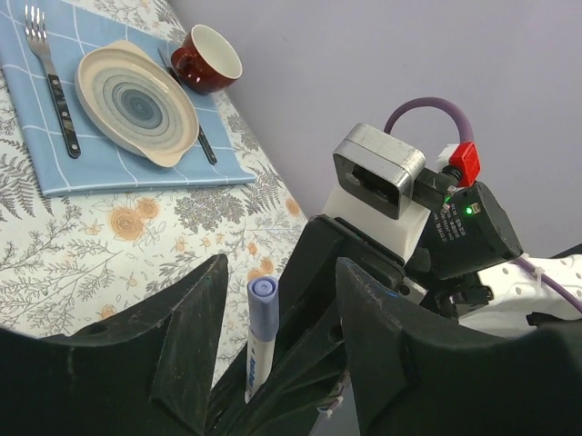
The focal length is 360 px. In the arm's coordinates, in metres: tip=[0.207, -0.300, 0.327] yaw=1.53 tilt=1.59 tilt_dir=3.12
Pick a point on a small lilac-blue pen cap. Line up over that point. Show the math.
Small lilac-blue pen cap: pixel (264, 288)
Where the gripper would land: (32, 400)
Error right in the image ≈ -0.007 m (as if seen from straight overhead; perspective puts the point's pixel right of the landing spot)
Error up in the image ≈ -0.014 m (as if seen from straight overhead; perspective puts the point's pixel above the landing spot)
Image right, in the arm's axes = (cos(yaw), sin(yaw)) = (cos(1.53), sin(1.53)) = (0.041, 0.999)
Image up, in the arm's axes = (-sin(yaw), cos(yaw)) = (-0.999, 0.041)
Move = error right · image right + error up · image up = -0.007 · (0.041, 0.999) + (-0.014) · (-0.999, 0.041) = (0.014, -0.008) m
Target = tip + move = (0.207, -0.300) + (0.014, -0.008) = (0.221, -0.308) m
Distance to move = √(0.014² + (-0.008)²) = 0.016 m
Lined up before the move (within 0.02 m)? 0.016 < 0.02, so yes
